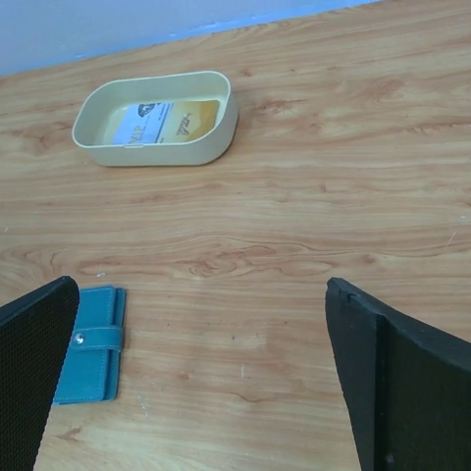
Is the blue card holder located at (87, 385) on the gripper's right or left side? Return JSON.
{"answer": "left"}
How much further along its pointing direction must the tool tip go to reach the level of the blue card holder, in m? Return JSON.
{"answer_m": 0.052}
